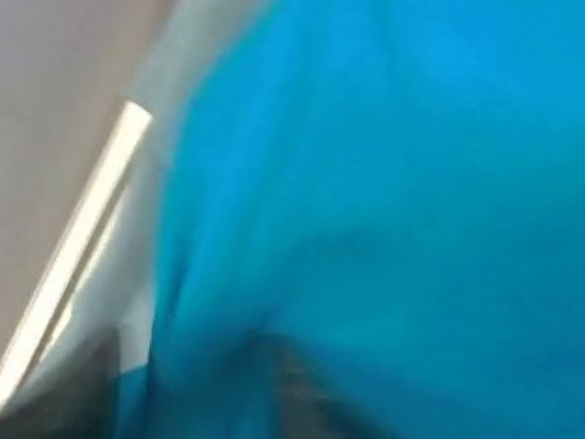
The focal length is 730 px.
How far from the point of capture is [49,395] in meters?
0.103

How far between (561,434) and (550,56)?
98 millimetres

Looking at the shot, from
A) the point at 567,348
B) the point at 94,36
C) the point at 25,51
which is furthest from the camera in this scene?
the point at 94,36

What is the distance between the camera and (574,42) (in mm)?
202

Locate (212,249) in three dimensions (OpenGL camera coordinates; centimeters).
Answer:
(-2.2, -0.8, -19.7)

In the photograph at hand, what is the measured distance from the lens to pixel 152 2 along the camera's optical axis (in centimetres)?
30.0

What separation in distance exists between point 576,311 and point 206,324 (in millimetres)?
96

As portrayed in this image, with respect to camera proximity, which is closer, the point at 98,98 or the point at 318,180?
the point at 318,180

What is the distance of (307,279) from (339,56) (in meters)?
0.063

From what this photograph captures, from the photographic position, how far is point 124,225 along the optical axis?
252 millimetres

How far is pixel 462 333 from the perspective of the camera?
0.201 m

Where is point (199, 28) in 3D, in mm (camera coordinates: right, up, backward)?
(-28, 56, -219)

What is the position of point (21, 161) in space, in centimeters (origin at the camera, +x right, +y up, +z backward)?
(-10.4, 2.2, -27.4)

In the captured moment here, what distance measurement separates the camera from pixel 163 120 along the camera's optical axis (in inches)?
9.80

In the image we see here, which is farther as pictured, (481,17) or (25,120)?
(25,120)

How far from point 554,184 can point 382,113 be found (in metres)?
0.049

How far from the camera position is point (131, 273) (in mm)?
247

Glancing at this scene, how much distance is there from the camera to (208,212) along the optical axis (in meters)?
0.199

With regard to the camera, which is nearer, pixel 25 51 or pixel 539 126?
pixel 539 126

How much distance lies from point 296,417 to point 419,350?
4.25 inches

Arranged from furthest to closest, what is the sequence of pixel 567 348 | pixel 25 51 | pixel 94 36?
1. pixel 94 36
2. pixel 25 51
3. pixel 567 348

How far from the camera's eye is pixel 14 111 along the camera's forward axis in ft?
0.851

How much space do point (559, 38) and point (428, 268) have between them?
69mm
